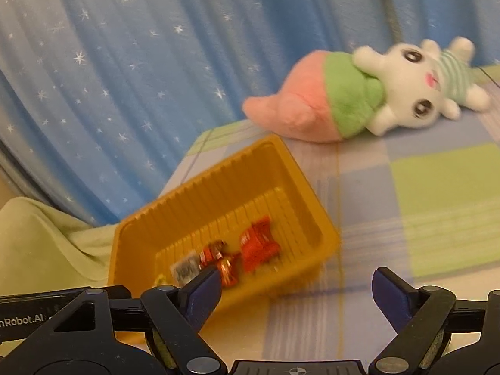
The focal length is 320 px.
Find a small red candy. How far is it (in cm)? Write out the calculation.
Pixel: (258, 246)
Endpoints: (240, 251), (272, 239)
Size in pixels = √((272 − 240)² + (251 − 239)²) = 34 px
Real size ≈ 3.9 cm
Distance = focal length × real size / size in pixels = 320 × 3.9 / 34 = 36.7 cm
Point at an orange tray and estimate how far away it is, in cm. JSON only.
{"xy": [260, 182], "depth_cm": 44.0}
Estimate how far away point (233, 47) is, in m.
0.641
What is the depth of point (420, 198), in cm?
35.4
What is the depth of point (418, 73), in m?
0.393
